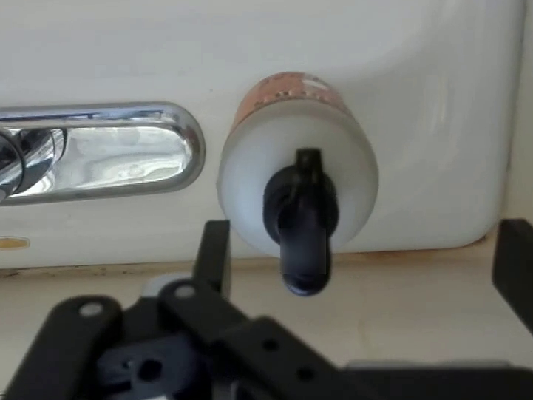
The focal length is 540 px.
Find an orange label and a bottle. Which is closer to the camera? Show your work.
Orange label: at (304, 91), depth ≈ 22.9 cm
Bottle: at (298, 176), depth ≈ 17.9 cm
Depths: 17.9 < 22.9
Answer: bottle
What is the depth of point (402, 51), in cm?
32.0
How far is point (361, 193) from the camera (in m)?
0.201
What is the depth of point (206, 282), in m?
0.122
